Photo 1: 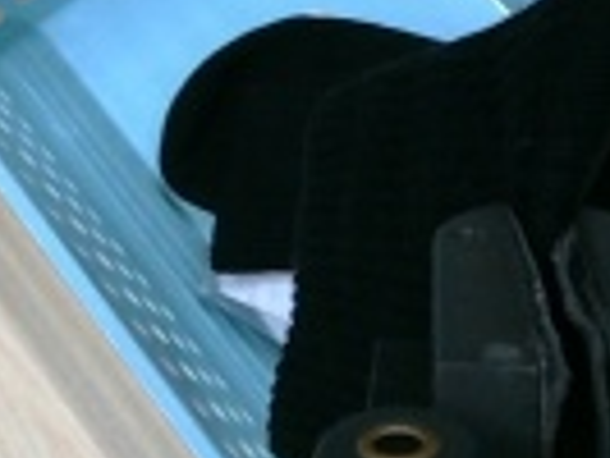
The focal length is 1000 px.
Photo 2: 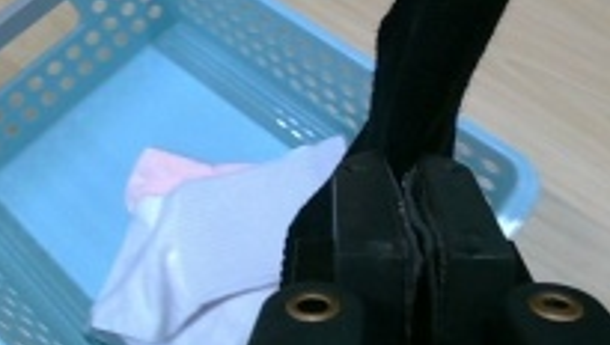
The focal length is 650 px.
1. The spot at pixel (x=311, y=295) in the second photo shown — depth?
about 0.07 meters
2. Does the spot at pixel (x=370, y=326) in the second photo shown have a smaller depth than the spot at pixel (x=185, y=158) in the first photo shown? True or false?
true
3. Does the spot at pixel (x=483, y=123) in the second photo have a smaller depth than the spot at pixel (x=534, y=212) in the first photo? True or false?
false
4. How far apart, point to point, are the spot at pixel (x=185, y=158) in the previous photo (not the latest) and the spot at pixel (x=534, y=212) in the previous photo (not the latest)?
about 0.27 meters
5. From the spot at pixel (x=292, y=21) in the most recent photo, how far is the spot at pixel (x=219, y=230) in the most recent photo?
about 0.12 meters
